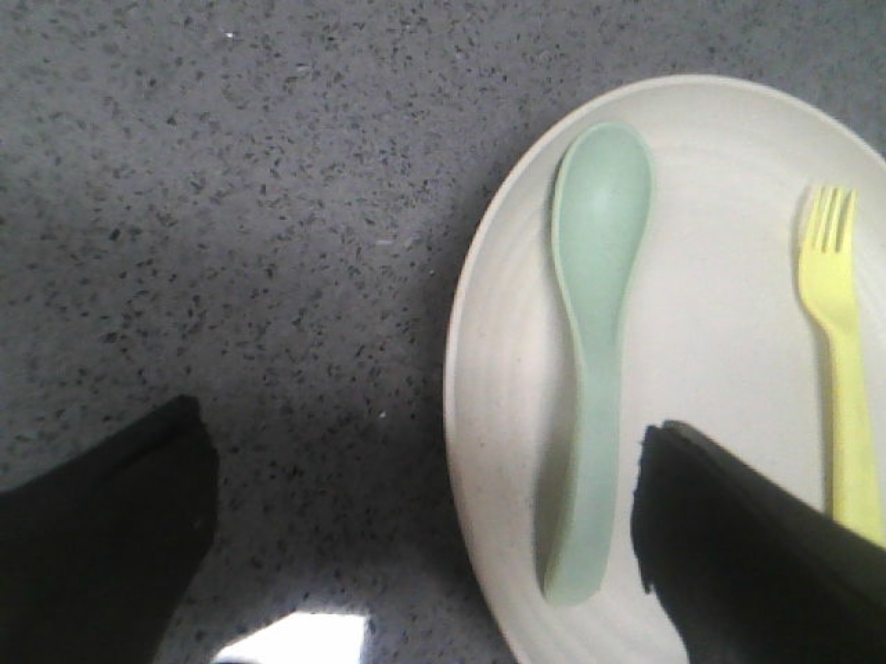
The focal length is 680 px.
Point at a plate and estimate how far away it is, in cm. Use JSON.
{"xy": [724, 356], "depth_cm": 25.6}
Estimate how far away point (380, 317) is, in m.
0.213
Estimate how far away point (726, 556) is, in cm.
8.4
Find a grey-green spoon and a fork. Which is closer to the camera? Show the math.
Grey-green spoon: pixel (604, 176), depth ≈ 22.4 cm
Fork: pixel (825, 249), depth ≈ 26.7 cm
Depths: 22.4 < 26.7
Closer: grey-green spoon
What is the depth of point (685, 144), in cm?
24.9
